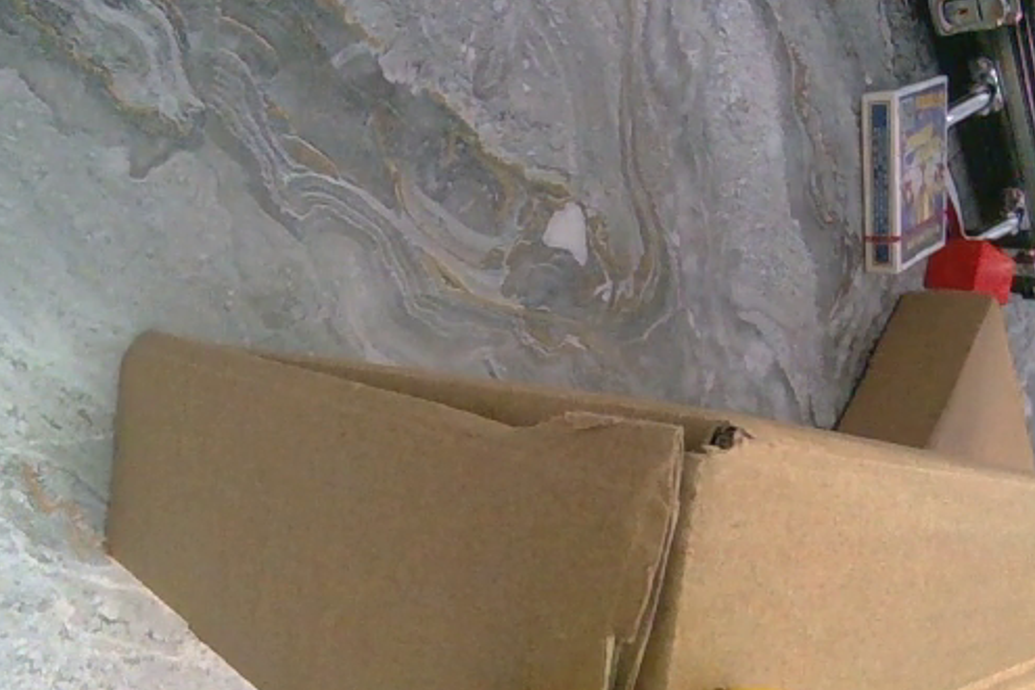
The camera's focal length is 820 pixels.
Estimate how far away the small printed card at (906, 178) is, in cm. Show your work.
Real span: about 8.8 cm
Opposite edges: (904, 87), (909, 267)
Apparent span = sqrt((909 - 904)^2 + (267 - 87)^2) = 180 px
Distance = focal length * real span / apparent span = 820 * 8.8 / 180 = 40.1 cm
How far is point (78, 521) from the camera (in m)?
0.186
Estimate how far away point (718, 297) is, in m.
0.343
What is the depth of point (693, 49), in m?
0.304
